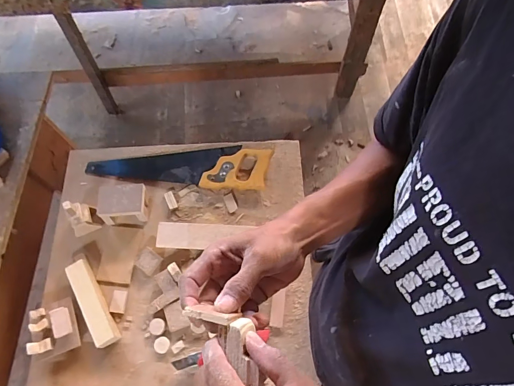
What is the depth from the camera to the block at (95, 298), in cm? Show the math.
Edge pixels: (74, 262), (109, 345)
Physical size across the view: about 17.4 cm
Apparent size = sqrt((109 - 74)^2 + (345 - 262)^2) = 90 px
Focal length: about 350 px
Distance from the camera = focal length * physical size / apparent size = 350 * 17.4 / 90 = 67.7 cm
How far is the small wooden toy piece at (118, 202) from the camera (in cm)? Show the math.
Edge pixels: (96, 209), (147, 209)
Physical size across the view: about 10.6 cm
Apparent size = 147 - 96 = 51 px
Distance from the camera = focal length * physical size / apparent size = 350 * 10.6 / 51 = 72.7 cm
